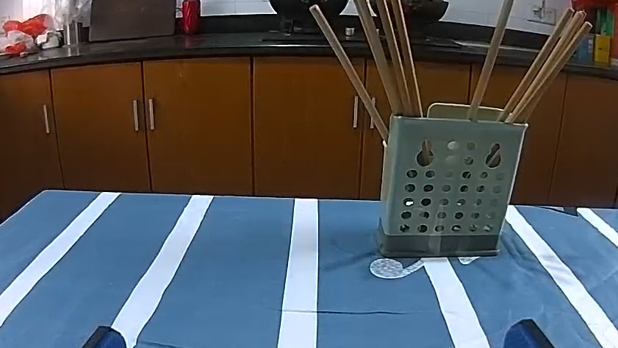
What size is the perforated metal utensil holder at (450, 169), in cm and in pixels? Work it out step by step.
Real size ≈ 15.6 cm
Edges: (444, 256), (458, 105)
Size in pixels = sqrt((458 - 444)^2 + (256 - 105)^2) = 152 px
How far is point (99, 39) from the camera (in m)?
1.825
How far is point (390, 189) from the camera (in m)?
0.425
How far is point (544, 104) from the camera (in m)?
1.542
